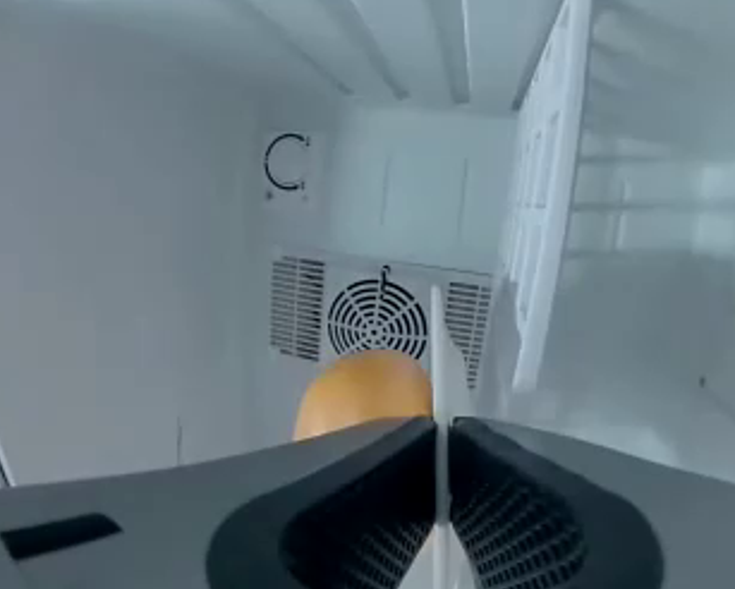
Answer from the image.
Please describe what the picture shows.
The picture shows a gripper with dark textured pads in front of a pale, enclosed interior that has vents on its far wall, with a rounded orange object partly visible beyond the gripper.
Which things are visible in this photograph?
A gripper, a rounded orange object, a thin white item, a circular vent grille, slatted vents and a white rack are visible.
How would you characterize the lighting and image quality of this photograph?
Dim, bluish lighting with slight blur.
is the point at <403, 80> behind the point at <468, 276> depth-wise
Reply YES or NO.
NO
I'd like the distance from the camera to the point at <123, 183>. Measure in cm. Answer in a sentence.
Relative to the camera, the point at <123, 183> sits at a depth of 19.7 centimetres.
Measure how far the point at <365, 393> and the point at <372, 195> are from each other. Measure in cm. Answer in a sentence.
The 3D distance between the point at <365, 393> and the point at <372, 195> comes to 17.3 centimetres.
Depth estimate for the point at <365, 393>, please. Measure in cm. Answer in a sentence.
In this image, the depth of the point at <365, 393> is roughly 14.8 centimetres.
